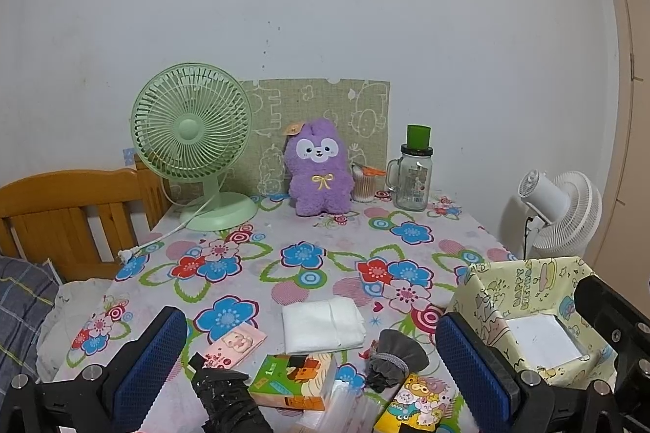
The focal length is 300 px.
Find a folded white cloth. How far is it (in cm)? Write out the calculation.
Pixel: (323, 325)
Edge pixels: (283, 331), (364, 319)
Apparent span = sqrt((364 - 283)^2 + (331 - 319)^2) = 82 px
Real span ≈ 9.4 cm
Distance = focal length * real span / apparent span = 300 * 9.4 / 82 = 34.4 cm
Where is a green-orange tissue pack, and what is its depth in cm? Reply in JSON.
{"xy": [293, 381], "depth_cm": 23.6}
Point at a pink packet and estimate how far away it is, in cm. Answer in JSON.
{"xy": [235, 344], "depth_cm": 31.1}
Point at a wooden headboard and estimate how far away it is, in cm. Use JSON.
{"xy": [61, 215], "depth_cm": 66.7}
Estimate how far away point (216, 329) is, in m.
0.34
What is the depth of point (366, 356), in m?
0.30
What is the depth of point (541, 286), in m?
0.29
